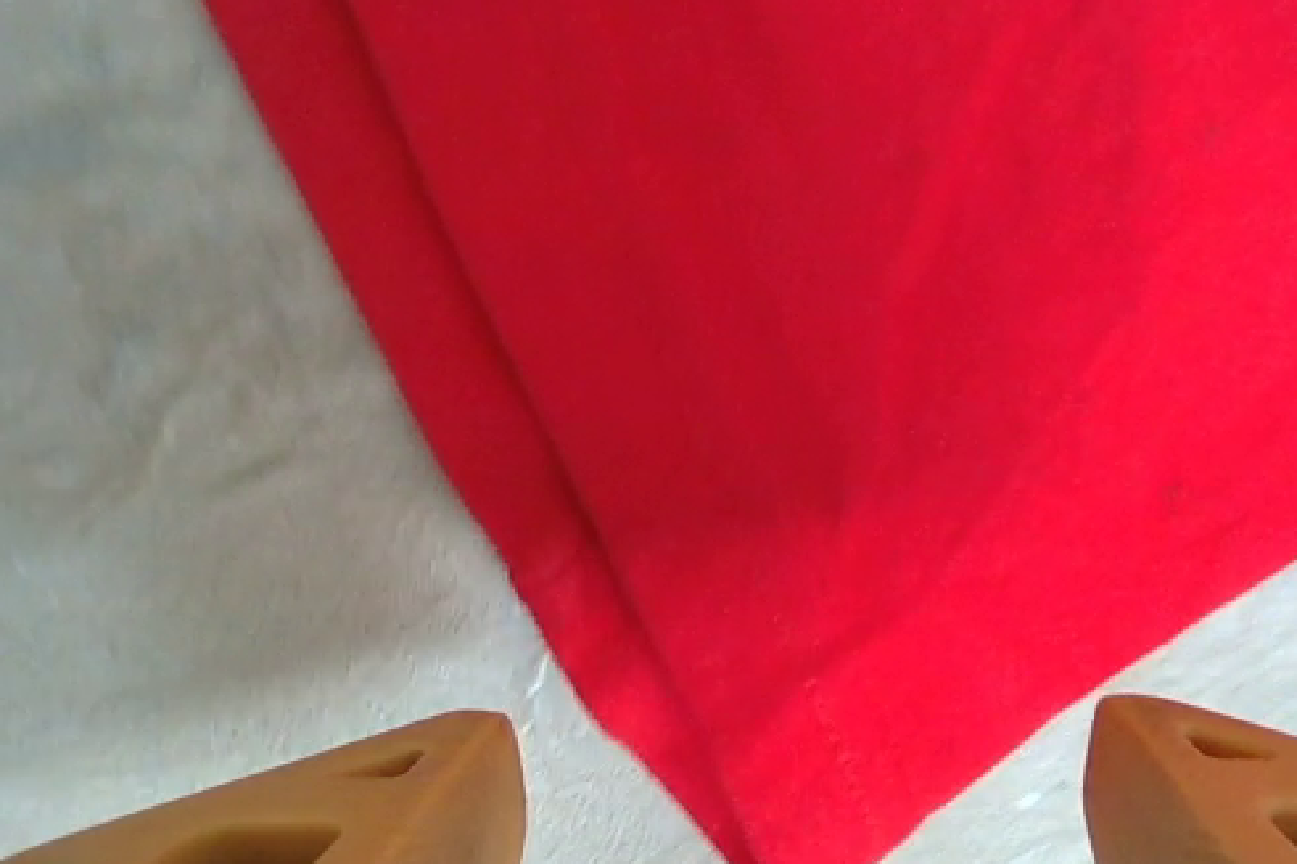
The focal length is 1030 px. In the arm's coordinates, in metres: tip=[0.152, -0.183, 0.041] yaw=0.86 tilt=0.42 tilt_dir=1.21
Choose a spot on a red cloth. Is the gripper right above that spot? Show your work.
Red cloth: at (923, 207)
Spot straight below the gripper: (700, 602)
Offset right in the picture ≈ 0.027 m
Offset up in the picture ≈ 0.044 m
Picture right, in the arm's axes = (cos(yaw), sin(yaw)) = (cos(0.86), sin(0.86)) = (0.652, 0.758)
Picture up, in the arm's axes = (-sin(yaw), cos(yaw)) = (-0.758, 0.652)
Move = offset right × picture right + offset up × picture up = 0.027 × (0.652, 0.758) + 0.044 × (-0.758, 0.652) = (-0.016, 0.049) m
New position = tip + move = (0.152, -0.183) + (-0.016, 0.049) = (0.136, -0.134) m
Length of the move = √((-0.016)² + 0.049²) = 0.052 m
Lined up (within 0.02 m)? 0.052 ≥ 0.02, so no
